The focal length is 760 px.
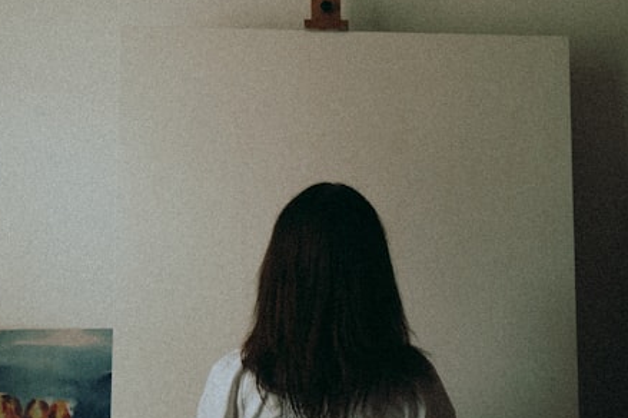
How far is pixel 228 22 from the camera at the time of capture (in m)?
2.03

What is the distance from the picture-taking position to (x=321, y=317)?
1.23m

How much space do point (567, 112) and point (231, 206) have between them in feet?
2.84

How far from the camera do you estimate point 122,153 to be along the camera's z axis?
1.84 meters

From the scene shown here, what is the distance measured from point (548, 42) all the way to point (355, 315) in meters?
1.04

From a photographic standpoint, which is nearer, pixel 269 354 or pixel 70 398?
pixel 269 354

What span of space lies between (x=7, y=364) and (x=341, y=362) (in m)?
1.12

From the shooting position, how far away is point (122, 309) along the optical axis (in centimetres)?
181

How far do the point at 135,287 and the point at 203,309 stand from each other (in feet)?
0.56

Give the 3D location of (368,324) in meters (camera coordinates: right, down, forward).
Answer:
(0.09, 0.19, 1.23)

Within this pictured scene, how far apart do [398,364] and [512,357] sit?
679mm

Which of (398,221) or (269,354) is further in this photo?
(398,221)

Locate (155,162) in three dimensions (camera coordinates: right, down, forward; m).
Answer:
(-0.37, -0.11, 1.84)

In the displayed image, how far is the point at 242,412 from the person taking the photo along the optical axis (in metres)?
1.23

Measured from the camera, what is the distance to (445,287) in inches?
72.3

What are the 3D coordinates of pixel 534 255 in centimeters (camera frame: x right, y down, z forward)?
(55, 12, 184)

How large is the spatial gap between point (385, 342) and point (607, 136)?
1158 mm

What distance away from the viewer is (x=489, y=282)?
6.02ft

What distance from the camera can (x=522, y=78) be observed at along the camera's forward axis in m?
1.90

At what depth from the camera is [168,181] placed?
183cm

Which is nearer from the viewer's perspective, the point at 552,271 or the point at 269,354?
the point at 269,354
